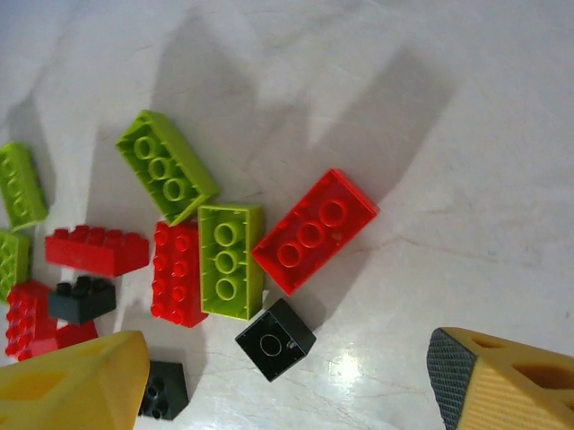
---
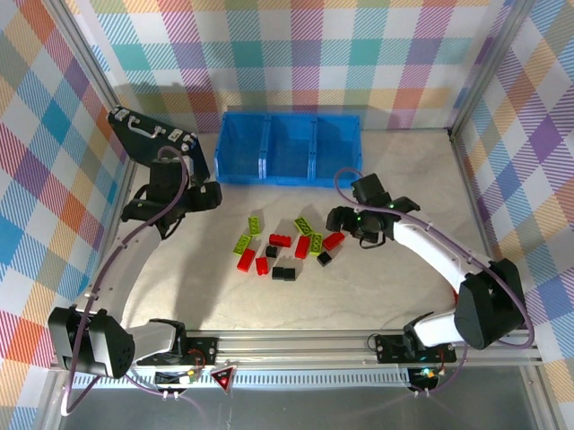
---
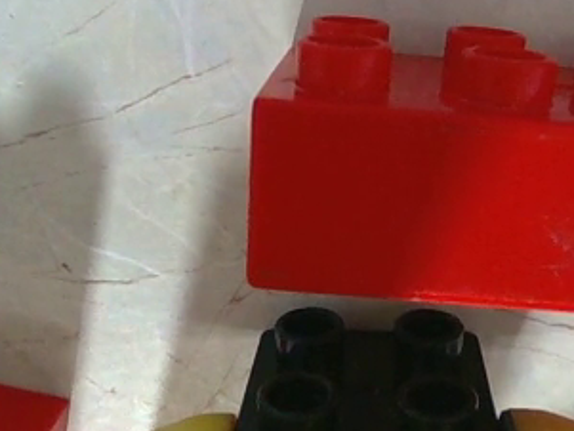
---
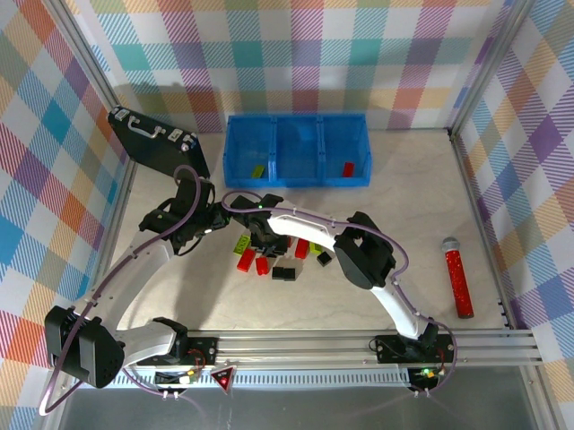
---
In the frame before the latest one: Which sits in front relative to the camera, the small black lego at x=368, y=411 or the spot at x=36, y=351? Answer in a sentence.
Comparing the small black lego at x=368, y=411 with the spot at x=36, y=351, the nearer to the camera is the small black lego at x=368, y=411.
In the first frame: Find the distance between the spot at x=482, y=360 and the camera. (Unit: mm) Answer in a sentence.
The depth of the spot at x=482, y=360 is 71 millimetres.
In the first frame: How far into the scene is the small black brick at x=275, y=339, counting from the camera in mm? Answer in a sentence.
Relative to the camera, the small black brick at x=275, y=339 sits at a depth of 194 millimetres.
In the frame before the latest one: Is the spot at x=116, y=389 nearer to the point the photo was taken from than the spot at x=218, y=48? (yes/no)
no
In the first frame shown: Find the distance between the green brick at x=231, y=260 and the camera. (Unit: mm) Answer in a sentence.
The green brick at x=231, y=260 appears at a camera distance of 206 millimetres.
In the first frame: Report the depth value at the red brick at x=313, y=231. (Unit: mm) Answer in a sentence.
The red brick at x=313, y=231 appears at a camera distance of 182 millimetres.
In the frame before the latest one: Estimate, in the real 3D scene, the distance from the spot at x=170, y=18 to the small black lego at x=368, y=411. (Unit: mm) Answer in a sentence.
The distance from the spot at x=170, y=18 to the small black lego at x=368, y=411 is 55 millimetres.
